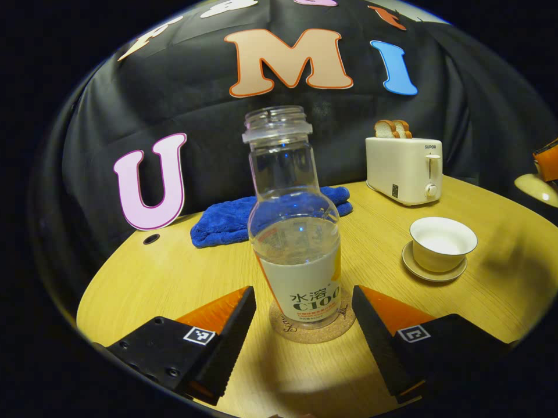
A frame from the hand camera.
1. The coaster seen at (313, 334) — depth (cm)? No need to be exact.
Looks like 12cm.
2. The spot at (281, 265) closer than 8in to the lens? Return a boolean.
true
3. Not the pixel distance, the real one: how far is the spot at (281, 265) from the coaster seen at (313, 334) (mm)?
I'd say 88mm.
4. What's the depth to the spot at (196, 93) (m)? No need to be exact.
I'd estimate 0.37m.
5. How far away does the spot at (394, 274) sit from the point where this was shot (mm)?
Estimated at 170mm.
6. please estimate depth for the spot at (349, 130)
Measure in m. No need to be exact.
About 0.46m.
